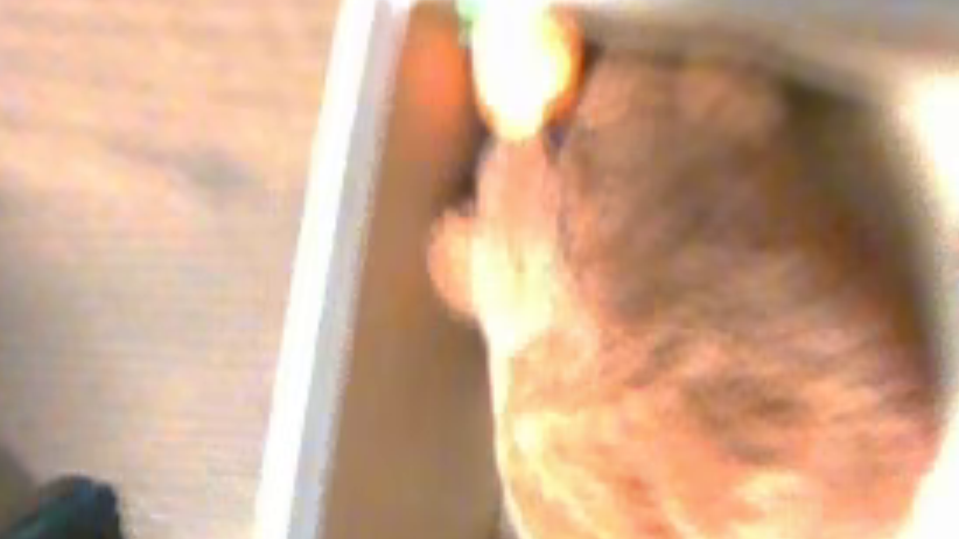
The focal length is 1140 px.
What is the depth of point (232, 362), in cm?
29.5
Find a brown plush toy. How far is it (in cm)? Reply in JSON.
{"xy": [712, 379], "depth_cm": 17.7}
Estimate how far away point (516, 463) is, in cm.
18.4
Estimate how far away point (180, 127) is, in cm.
30.4
